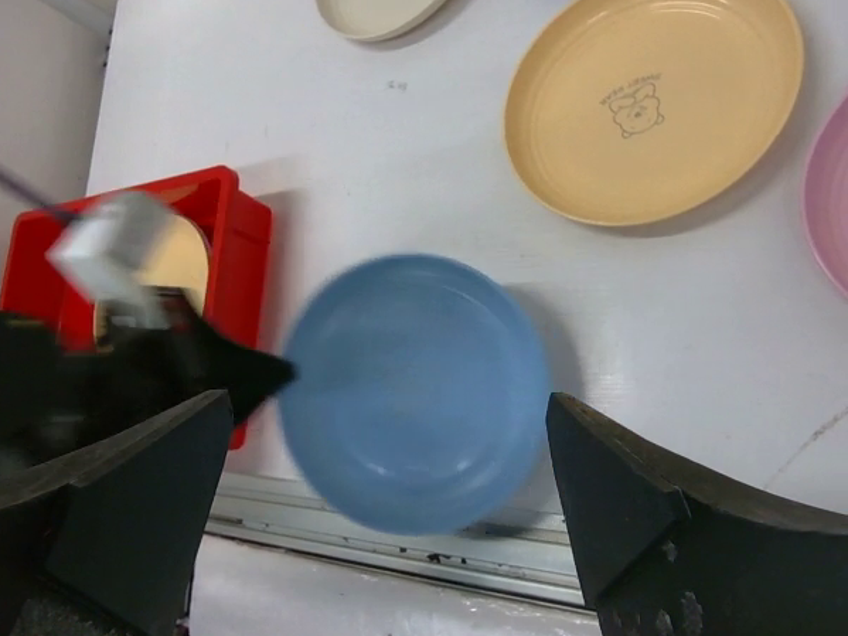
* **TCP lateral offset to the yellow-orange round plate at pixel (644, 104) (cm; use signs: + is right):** 18.0
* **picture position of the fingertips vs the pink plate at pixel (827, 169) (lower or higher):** lower
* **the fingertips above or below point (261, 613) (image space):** above
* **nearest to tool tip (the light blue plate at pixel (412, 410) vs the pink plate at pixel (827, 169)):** light blue plate
